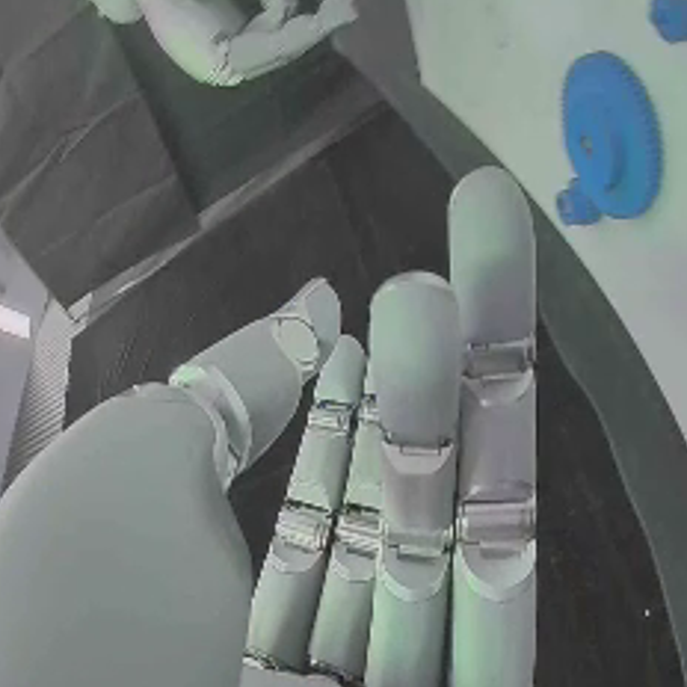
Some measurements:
### Would you say the surface at (413, 152) lies more than 40 cm from where the camera is? (Y/N)
Y

### Would you say the surface at (273, 229) lies more than 80 cm from where the camera is? (Y/N)
Y

### Would you say the surface at (25, 235) lies more than 200 cm from where the camera is? (Y/N)
N

